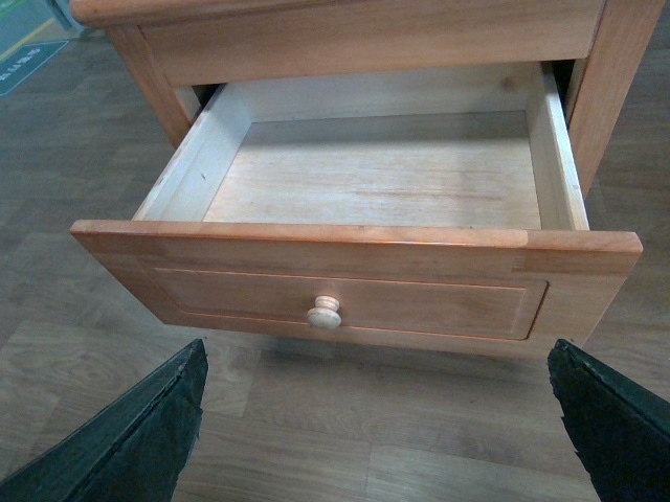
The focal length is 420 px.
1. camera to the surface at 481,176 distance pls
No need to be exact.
I'd say 41 cm.
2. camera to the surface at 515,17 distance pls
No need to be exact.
I'd say 31 cm.
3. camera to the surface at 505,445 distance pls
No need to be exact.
I'd say 54 cm.
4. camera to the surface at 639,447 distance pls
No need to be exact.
I'd say 7 cm.
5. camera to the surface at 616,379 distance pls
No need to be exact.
I'd say 8 cm.
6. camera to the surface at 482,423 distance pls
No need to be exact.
I'd say 56 cm.
